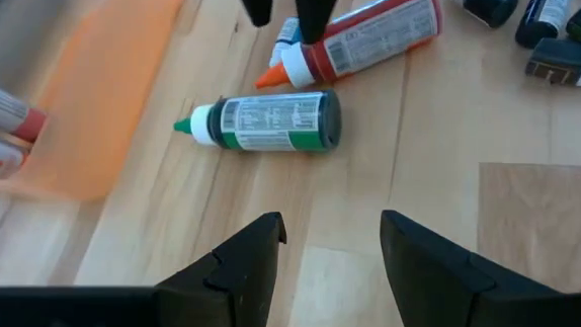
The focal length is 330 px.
Prompt: What is the depth value of the point at x=454, y=236, in inches?
Response: Roughly 6.2 inches

Prompt: How long would a straight line from the point at x=575, y=297 to the point at x=436, y=325 be, in inches?
Response: Roughly 1.5 inches

Prompt: I'm trying to tell which is farther from the camera, the point at x=257, y=193 or the point at x=575, y=297.
Response: The point at x=257, y=193

Prompt: the depth at the point at x=118, y=43, in inches?
Response: Roughly 10.6 inches

Prompt: please estimate depth for the point at x=436, y=325
Report lengths in inches.
Response: Roughly 2.7 inches

Prompt: I'm wondering how far the point at x=454, y=236 is from the point at x=367, y=28. Report lengths in inches.
Response: Roughly 4.9 inches

Prompt: nearer the camera? the point at x=367, y=28 or the point at x=63, y=153
Response: The point at x=367, y=28

Prompt: What's the straight distance from the point at x=118, y=43 over to the point at x=63, y=153, in inches?
Response: Roughly 3.9 inches

